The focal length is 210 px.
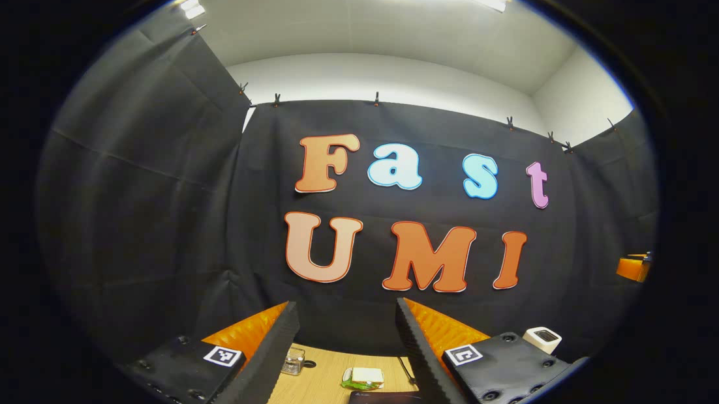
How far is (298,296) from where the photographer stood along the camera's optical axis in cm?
73.8

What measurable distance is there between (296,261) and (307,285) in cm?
12.0

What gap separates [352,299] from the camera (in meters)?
0.724

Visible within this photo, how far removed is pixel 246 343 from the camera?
0.072 metres

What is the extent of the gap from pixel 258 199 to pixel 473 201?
3.072 ft

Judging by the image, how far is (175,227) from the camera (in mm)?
463

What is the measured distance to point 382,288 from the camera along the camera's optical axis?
2.393 feet

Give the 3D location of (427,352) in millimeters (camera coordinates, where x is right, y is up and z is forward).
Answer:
(34, -80, 69)

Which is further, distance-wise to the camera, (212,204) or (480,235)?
(480,235)

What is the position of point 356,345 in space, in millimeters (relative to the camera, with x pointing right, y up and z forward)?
(2, -668, 668)

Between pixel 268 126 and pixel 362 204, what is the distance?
0.677 metres

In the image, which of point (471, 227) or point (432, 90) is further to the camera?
point (432, 90)

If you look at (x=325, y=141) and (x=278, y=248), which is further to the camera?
(x=325, y=141)

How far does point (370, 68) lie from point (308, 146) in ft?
3.551

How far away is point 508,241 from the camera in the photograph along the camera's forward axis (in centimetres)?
74.7

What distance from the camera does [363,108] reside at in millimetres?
979

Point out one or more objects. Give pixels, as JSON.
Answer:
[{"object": "white box", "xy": [541, 339]}, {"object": "small glass jar", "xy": [294, 361]}]

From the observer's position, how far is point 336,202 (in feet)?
2.726
